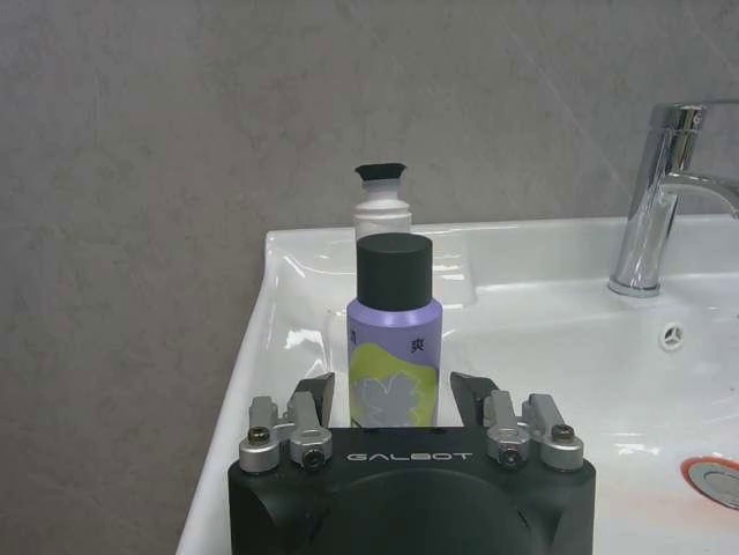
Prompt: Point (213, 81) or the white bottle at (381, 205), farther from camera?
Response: Point (213, 81).

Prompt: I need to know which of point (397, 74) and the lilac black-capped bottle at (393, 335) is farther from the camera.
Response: Point (397, 74).

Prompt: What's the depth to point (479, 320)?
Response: 44.1 centimeters.

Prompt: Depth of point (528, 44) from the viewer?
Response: 46.6 centimeters.

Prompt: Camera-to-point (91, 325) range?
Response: 50.0 centimeters.

